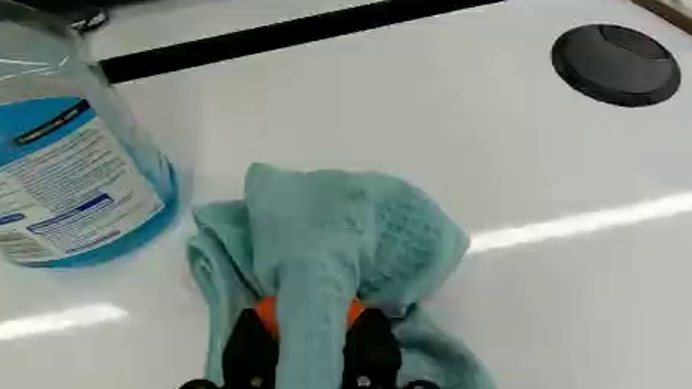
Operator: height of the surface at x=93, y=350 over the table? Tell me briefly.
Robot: Its height is 0.0 centimetres.
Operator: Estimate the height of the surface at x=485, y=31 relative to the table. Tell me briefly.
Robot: It's 0.0 centimetres up.
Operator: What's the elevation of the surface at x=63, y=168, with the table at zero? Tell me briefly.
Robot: It's 7.7 centimetres up.
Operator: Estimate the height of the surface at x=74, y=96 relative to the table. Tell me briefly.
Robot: Its height is 10.1 centimetres.
